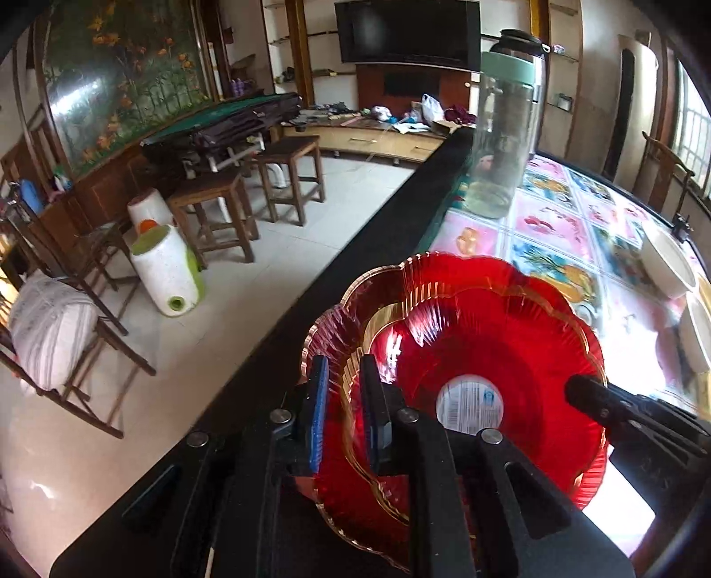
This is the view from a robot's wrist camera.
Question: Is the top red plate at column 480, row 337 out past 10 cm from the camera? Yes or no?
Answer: yes

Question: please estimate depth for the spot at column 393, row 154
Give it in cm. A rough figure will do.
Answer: Roughly 208 cm.

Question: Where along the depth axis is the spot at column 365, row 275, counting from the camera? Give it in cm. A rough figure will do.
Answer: Close to 18 cm.

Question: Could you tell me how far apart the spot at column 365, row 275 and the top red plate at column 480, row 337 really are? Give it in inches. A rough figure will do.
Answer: The distance is about 4 in.

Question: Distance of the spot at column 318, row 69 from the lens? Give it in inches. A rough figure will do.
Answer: About 83 in from the camera.

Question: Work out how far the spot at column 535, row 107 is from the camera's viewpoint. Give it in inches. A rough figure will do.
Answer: Roughly 10 in.

